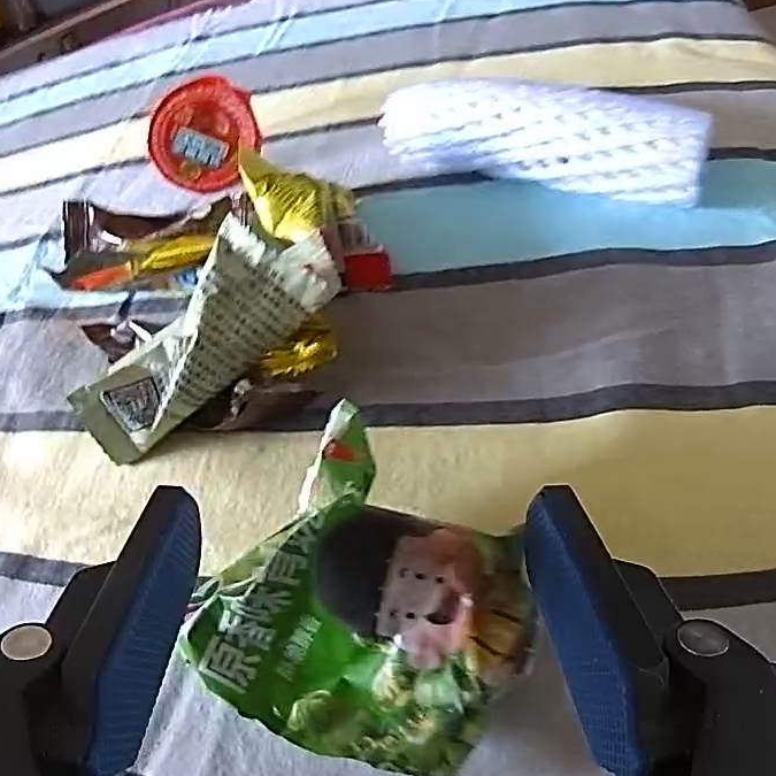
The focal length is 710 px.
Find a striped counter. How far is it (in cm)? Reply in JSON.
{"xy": [707, 452], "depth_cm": 14.7}
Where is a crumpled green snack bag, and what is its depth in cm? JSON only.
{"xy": [362, 647], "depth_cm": 12.0}
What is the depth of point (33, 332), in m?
0.248
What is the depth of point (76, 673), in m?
0.072
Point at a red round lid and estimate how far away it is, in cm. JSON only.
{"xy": [201, 136], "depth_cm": 27.2}
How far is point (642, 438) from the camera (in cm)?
15.5
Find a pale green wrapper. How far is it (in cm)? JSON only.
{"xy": [201, 360], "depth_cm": 17.6}
